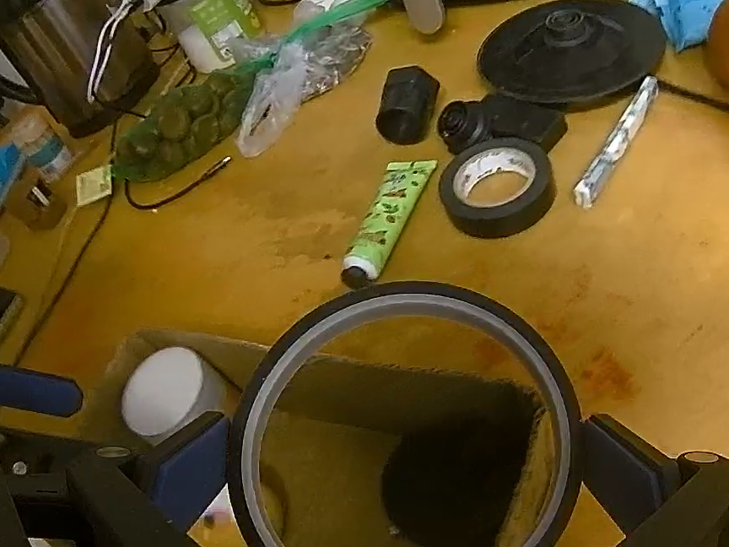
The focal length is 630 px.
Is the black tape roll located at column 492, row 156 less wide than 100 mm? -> yes
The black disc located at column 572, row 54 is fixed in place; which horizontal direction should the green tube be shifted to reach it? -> right
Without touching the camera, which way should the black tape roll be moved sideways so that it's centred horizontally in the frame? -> left
